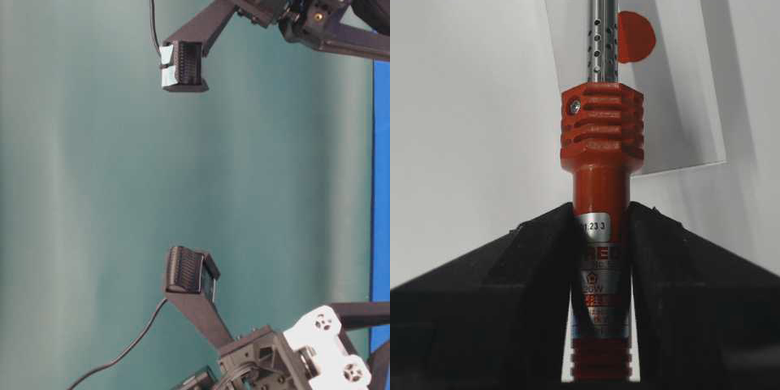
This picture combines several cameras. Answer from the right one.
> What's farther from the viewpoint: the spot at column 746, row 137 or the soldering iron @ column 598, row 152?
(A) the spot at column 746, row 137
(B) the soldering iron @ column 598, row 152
A
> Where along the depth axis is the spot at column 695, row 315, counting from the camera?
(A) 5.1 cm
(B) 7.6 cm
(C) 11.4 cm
B
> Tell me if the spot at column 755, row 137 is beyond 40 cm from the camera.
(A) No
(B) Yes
A
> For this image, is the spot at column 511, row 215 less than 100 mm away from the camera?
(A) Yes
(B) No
B
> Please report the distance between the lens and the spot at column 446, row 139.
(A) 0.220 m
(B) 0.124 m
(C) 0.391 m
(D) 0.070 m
A
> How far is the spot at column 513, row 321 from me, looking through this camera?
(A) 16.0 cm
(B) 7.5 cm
B
